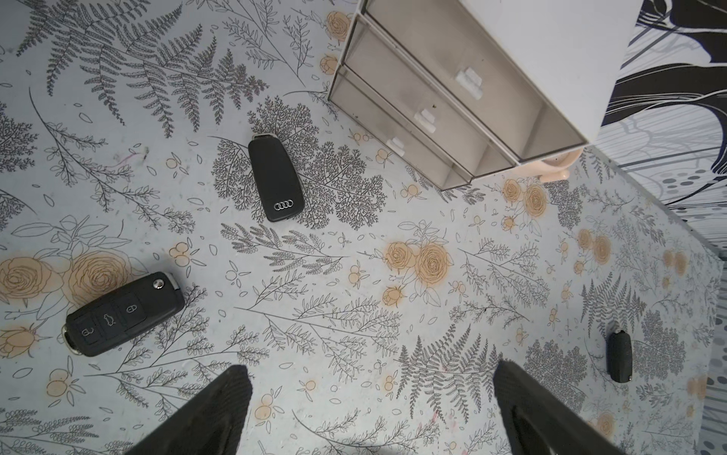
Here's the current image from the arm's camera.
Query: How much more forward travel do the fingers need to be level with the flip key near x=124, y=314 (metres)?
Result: approximately 0.071 m
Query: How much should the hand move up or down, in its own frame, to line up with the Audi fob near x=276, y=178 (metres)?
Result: 0.028 m up
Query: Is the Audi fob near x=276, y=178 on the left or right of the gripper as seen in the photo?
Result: left
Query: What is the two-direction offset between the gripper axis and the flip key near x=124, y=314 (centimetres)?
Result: 17.0 cm to the left and 4.1 cm down
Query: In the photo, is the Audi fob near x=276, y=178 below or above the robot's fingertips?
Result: above
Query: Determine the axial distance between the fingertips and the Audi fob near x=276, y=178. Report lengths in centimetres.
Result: approximately 14.2 cm
